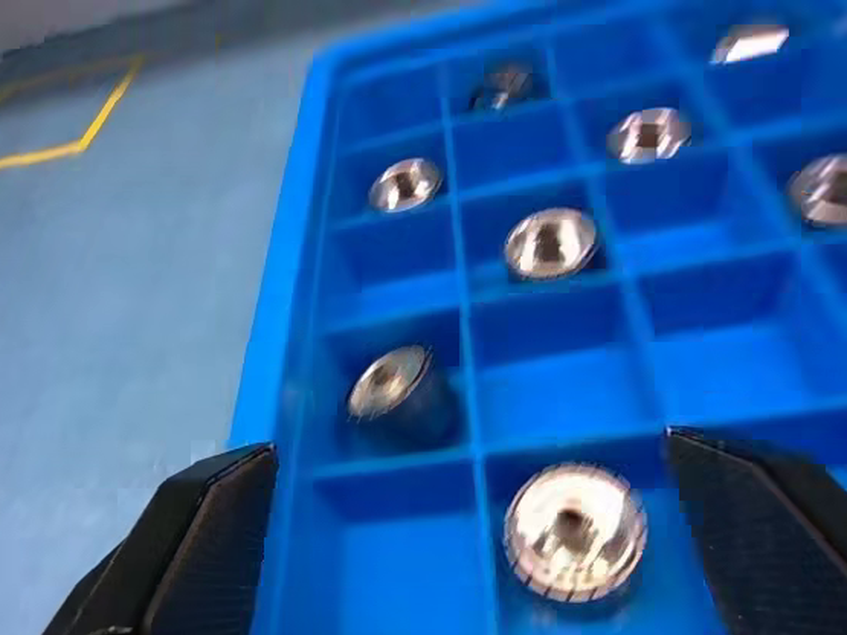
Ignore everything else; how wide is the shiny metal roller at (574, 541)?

around 3.6 centimetres

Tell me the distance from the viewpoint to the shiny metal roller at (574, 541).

around 15.7 centimetres

